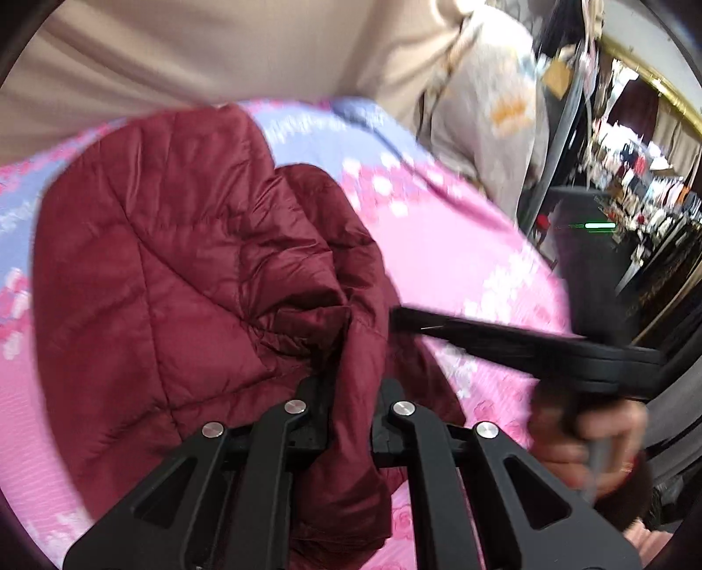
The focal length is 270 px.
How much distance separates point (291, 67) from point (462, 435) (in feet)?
1.971

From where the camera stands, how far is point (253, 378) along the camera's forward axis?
15.9 centimetres

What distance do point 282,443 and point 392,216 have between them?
36.5 cm

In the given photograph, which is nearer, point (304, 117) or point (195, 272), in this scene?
point (195, 272)

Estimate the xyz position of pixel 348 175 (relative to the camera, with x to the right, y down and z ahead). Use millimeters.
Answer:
(-3, -180, 407)

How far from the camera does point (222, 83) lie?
350mm

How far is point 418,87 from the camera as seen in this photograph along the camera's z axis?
1.615 ft

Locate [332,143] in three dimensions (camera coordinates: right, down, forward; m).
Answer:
(-0.032, -0.258, 0.435)

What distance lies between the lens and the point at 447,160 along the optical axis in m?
0.538

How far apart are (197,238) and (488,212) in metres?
0.514

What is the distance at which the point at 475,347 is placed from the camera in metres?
0.153

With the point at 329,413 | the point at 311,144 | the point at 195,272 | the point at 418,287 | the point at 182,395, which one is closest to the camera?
the point at 329,413

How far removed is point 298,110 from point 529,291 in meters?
0.558

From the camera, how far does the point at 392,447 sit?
6.9 centimetres

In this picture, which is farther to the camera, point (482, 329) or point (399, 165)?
point (399, 165)

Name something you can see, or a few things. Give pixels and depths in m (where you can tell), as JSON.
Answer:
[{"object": "beige curtain", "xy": [220, 53]}, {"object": "gold-framed mirror", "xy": [636, 132]}, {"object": "dark red quilted puffer jacket", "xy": [176, 281], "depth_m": 0.177}]

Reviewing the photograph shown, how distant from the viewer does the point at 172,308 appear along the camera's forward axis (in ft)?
0.541

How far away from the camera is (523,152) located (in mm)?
443
